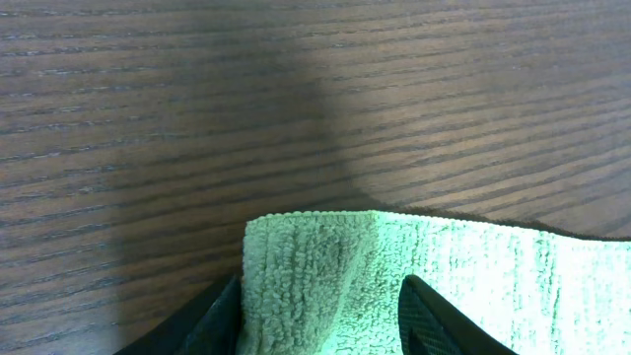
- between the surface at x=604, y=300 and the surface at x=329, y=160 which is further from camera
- The surface at x=604, y=300
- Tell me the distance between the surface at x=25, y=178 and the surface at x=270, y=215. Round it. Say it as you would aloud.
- Three inches
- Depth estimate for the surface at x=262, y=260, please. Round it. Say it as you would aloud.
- Four inches
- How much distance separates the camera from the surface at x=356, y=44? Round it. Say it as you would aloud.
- Five inches
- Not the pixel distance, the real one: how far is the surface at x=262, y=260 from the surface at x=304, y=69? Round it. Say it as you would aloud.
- Three inches
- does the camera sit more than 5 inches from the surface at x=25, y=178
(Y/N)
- N
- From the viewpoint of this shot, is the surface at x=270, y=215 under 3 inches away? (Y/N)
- N
